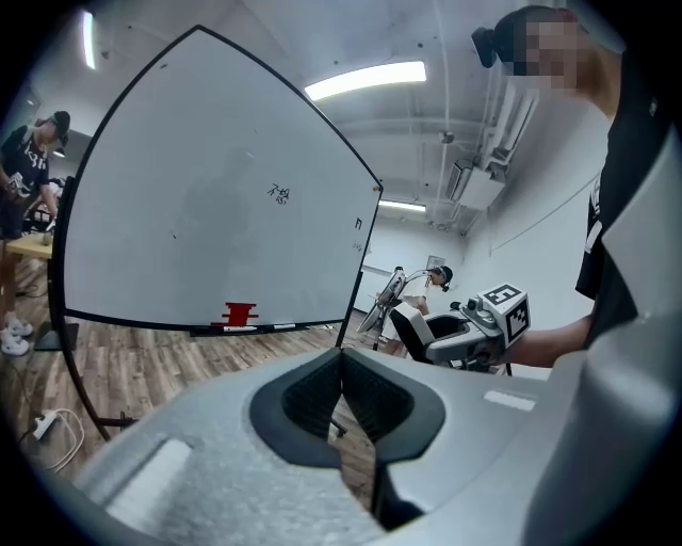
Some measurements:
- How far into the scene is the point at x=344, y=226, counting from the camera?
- 0.83 meters
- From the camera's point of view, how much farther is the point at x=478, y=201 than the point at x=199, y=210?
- 1.98 meters
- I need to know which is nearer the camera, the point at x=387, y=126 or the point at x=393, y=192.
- the point at x=387, y=126
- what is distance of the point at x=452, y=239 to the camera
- 4.30 meters
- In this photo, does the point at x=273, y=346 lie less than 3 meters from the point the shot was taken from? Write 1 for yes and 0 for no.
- 1
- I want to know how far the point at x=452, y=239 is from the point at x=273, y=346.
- 5.27 meters
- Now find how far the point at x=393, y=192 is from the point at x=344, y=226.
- 3.94 meters
